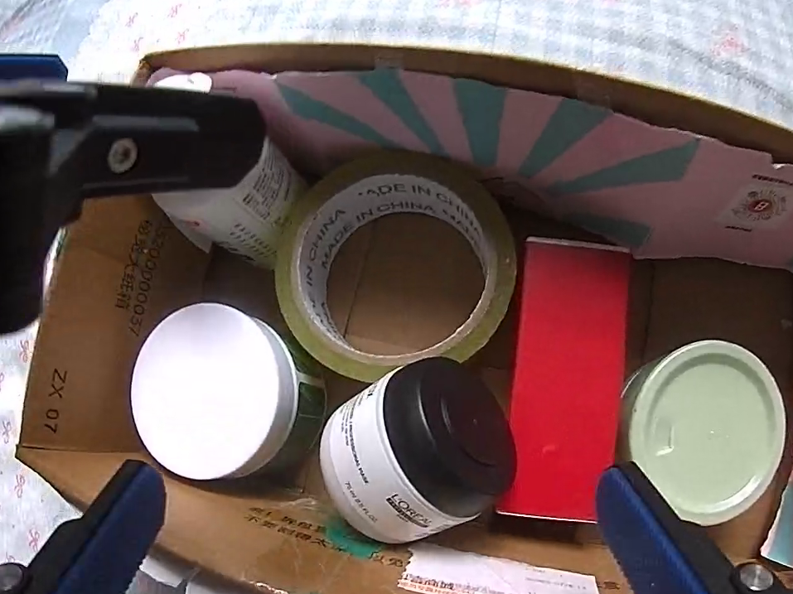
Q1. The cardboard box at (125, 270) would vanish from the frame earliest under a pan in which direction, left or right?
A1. Right.

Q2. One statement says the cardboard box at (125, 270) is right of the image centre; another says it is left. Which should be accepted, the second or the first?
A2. The second.

